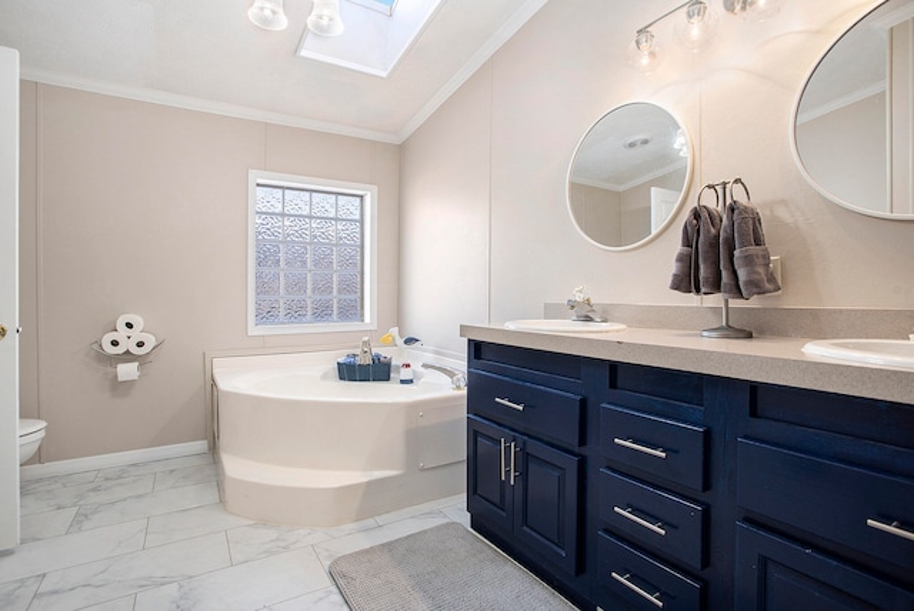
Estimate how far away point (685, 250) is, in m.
1.449
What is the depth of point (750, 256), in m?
1.300
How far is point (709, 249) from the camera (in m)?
1.390
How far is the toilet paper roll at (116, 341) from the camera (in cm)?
292.6
